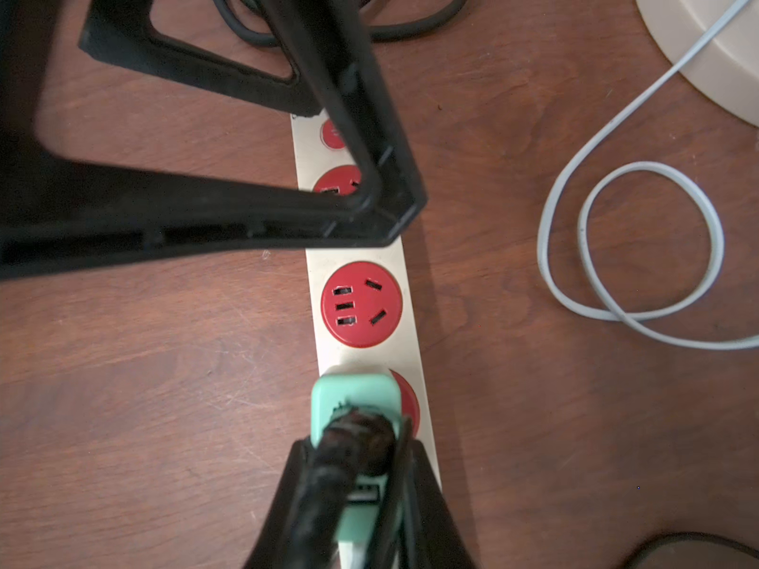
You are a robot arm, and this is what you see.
the power strip at (322,152) gripper-relative location (inches; use signs: + is left and down and forward):
(+0.8, -2.8, +3.9)
